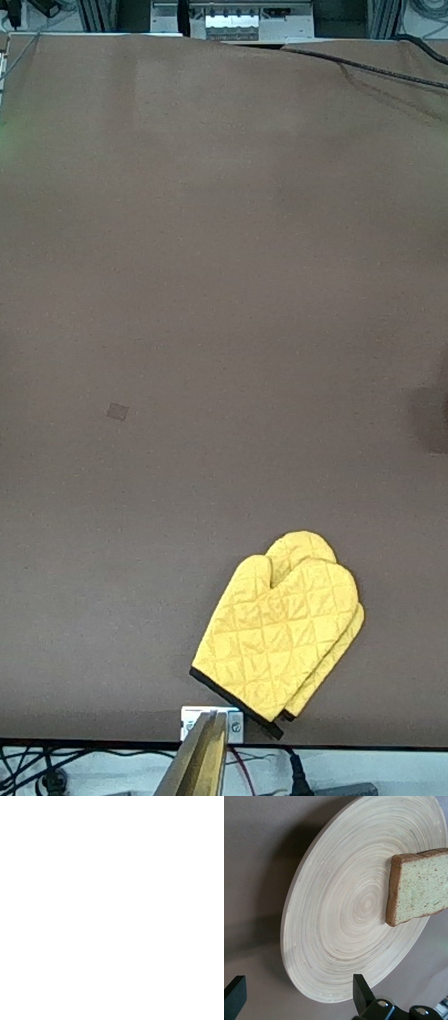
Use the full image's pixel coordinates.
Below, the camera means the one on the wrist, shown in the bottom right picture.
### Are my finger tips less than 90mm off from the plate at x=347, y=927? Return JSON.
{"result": false}

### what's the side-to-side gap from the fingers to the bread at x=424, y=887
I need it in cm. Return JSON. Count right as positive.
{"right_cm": 18.3}

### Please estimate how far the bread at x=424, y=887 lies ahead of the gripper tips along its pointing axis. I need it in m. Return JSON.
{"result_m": 0.119}

